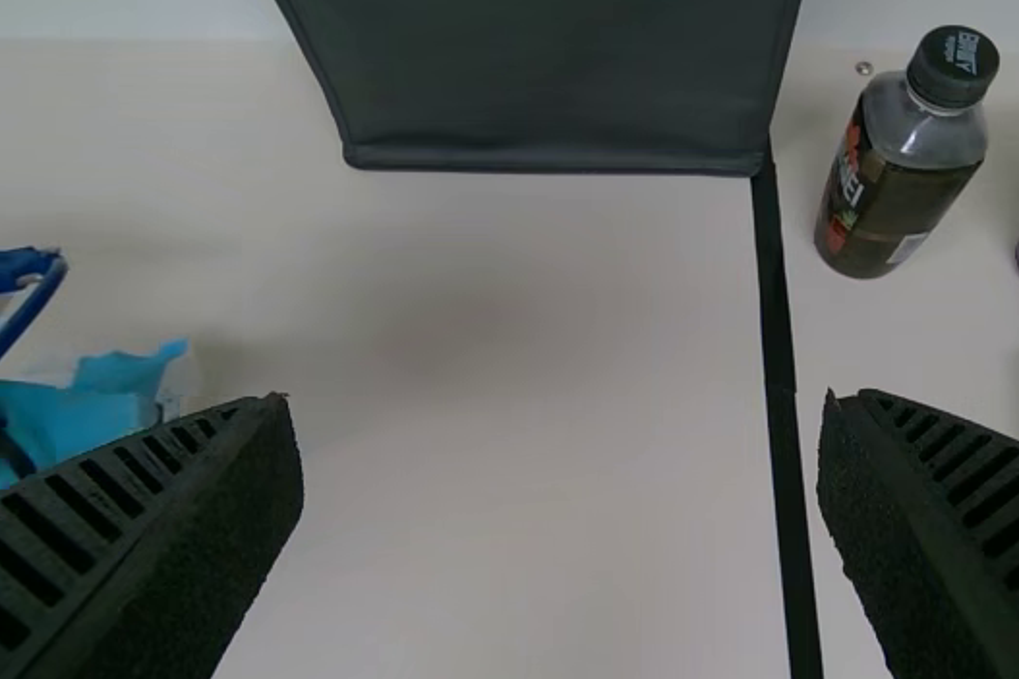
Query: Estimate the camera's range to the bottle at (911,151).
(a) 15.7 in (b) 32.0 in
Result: (a) 15.7 in
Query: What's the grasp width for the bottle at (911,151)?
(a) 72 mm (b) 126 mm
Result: (a) 72 mm
